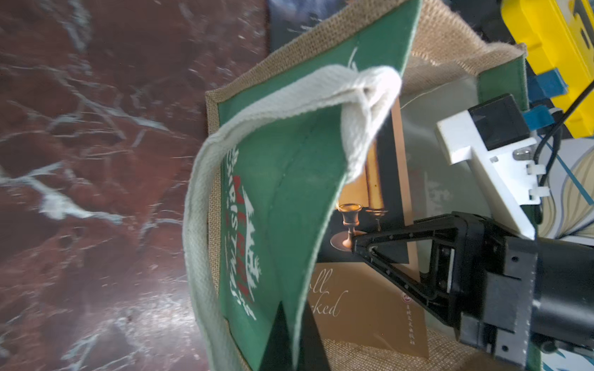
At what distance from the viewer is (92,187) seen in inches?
9.56

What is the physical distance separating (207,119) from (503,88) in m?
0.287

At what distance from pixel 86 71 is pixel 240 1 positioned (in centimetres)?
20.2

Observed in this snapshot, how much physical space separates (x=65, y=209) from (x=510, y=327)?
36.4cm

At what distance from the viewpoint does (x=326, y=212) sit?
0.241 ft

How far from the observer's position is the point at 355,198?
21.3cm

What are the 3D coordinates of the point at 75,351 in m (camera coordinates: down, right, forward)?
(0.153, -0.219, 0.238)

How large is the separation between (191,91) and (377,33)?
0.262 meters

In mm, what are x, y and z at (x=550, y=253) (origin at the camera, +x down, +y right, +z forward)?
(38, 155, 149)

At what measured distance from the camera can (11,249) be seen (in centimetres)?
21.6

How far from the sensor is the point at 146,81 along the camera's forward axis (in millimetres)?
263

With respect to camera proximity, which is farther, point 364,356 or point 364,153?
point 364,356

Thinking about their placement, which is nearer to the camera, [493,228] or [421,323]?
[493,228]

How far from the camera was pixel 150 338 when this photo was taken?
267 millimetres

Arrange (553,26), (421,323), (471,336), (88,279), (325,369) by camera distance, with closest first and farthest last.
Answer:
(325,369), (471,336), (421,323), (88,279), (553,26)

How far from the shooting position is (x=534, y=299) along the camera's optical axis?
0.143 metres

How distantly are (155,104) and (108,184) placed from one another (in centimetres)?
9.7

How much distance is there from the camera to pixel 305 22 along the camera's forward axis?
0.341m

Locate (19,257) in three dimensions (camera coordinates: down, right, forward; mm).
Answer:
(62, -257, 218)

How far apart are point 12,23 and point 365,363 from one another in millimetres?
431

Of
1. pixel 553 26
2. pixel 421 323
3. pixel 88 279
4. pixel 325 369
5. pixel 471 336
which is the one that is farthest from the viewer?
pixel 553 26

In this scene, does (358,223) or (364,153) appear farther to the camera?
(358,223)

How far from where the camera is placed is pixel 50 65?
0.226 m
